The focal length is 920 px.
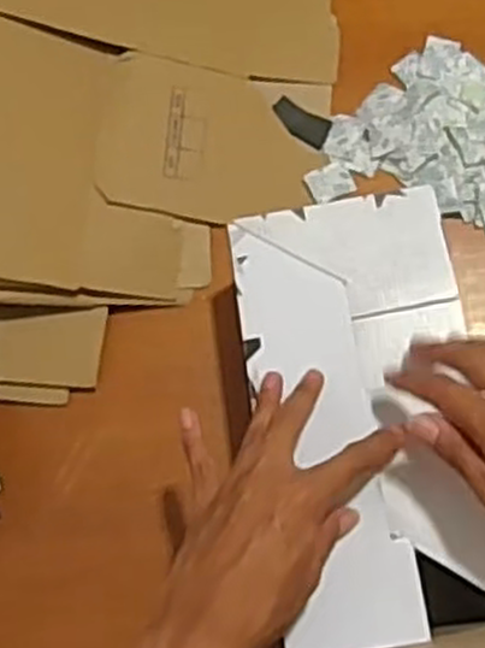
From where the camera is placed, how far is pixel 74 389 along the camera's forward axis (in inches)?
29.29

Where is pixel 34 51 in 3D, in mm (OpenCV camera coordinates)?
(-170, -223, 751)

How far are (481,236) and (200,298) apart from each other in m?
0.23

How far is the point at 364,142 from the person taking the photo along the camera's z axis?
76.6cm

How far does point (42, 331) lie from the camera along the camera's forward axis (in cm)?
74.3

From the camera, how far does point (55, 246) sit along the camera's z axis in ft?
2.39

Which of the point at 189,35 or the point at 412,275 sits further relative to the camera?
the point at 189,35

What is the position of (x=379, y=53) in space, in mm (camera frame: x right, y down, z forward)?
(122, -241, 795)

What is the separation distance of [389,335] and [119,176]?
0.28 metres

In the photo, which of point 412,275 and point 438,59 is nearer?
point 412,275

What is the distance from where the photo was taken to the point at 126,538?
73.0cm

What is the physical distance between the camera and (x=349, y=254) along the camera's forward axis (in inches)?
24.40

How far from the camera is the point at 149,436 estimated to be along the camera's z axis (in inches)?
29.05

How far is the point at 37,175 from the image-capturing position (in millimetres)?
737

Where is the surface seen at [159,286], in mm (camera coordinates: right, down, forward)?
(-65, -32, 751)

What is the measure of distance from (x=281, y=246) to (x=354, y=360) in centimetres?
9.3

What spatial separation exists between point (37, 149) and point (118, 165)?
0.209 feet

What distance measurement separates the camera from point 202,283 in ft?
2.49

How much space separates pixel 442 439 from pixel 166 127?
1.243 feet

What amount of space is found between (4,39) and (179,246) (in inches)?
8.65
